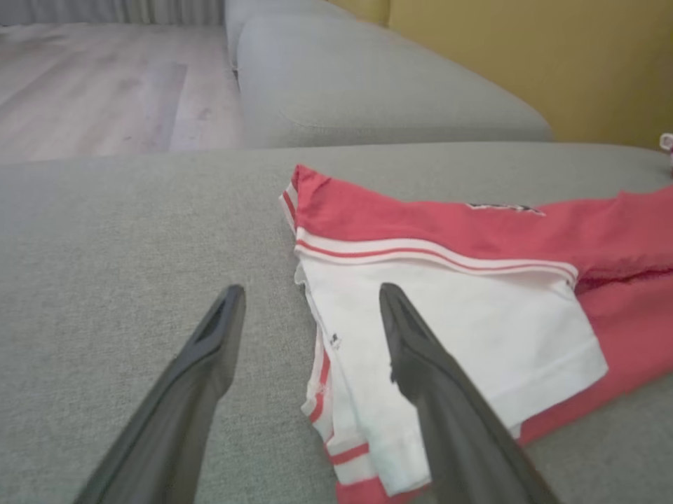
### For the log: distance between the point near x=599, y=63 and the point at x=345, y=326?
About 767 millimetres

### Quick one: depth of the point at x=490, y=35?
About 884 millimetres

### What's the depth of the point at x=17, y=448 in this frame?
About 122 millimetres

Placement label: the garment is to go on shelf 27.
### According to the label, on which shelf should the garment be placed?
The garment should be placed on shelf 27.

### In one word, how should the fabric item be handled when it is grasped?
Gently

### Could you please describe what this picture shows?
A gripper with two dark fingers is positioned above a grey upholstered surface on which a red and white garment with striped trim lies partly folded, with a grey cushion and a yellow surface behind it.

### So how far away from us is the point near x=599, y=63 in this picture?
About 639 millimetres

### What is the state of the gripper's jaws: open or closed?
Open and empty

